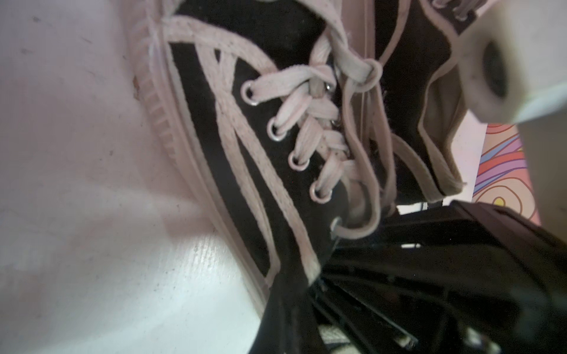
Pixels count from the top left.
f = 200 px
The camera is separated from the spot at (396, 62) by 11 cm.
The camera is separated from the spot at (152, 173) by 9 cm.
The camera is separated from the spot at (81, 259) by 8 cm.
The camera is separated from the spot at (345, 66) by 9 cm.
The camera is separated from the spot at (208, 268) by 12 cm.
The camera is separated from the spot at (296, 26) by 8 cm.
